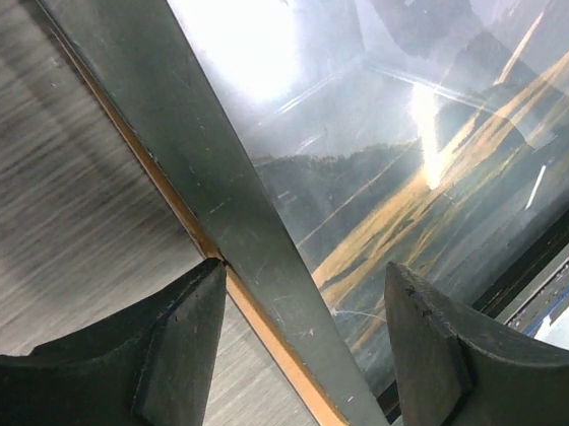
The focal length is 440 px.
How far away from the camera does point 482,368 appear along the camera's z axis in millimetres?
62

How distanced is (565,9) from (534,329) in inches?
14.97

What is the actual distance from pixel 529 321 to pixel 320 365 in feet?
1.127

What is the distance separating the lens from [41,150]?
0.112m

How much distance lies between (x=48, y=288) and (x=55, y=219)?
2.3cm

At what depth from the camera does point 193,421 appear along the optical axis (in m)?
0.110

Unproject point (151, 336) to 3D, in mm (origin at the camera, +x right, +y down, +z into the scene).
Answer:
(-24, 23, 82)

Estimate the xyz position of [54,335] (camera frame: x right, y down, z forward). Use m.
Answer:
(-0.072, 0.038, 0.140)

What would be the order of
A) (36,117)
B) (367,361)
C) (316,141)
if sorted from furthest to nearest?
(367,361) > (316,141) > (36,117)

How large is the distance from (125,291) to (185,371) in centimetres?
5.5

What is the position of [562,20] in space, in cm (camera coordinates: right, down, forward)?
(13.4, -9.3, 20.3)

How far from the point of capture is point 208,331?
0.407 ft

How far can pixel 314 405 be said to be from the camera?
258mm

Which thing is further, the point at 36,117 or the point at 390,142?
the point at 390,142

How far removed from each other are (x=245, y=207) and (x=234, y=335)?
0.078 m

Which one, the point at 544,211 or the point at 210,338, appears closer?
the point at 210,338

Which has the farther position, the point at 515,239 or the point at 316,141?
the point at 515,239

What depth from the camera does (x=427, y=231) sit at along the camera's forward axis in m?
0.228

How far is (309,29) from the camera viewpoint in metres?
0.131

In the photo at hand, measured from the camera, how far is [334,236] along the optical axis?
0.610 ft

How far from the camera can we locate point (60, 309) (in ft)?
0.450

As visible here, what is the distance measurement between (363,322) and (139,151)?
161 millimetres

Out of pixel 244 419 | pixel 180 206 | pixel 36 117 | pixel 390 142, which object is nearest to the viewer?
pixel 36 117
